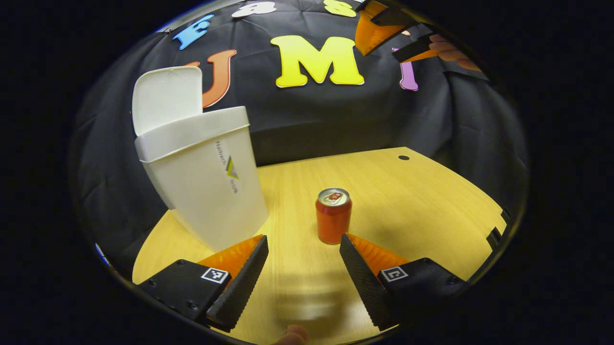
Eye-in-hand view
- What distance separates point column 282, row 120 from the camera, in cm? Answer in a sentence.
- Relative to the camera, point column 282, row 120 sits at a depth of 50.6 cm.
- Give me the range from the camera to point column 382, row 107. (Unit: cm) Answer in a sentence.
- Seen from the camera, point column 382, row 107 lies at a depth of 53.3 cm.
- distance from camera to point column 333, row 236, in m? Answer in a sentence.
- The depth of point column 333, row 236 is 0.248 m.
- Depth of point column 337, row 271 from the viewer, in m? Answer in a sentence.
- From the lens, point column 337, row 271 is about 0.210 m away.
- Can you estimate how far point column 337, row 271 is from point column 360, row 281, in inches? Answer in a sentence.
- Taking depth into account, point column 360, row 281 and point column 337, row 271 are 6.4 in apart.
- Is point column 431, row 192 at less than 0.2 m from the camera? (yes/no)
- No.
